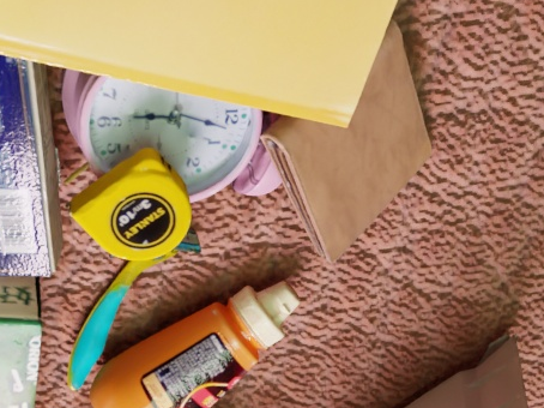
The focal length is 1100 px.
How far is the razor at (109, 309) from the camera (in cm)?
70.4
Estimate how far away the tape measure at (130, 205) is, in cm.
60.2
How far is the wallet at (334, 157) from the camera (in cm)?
63.1
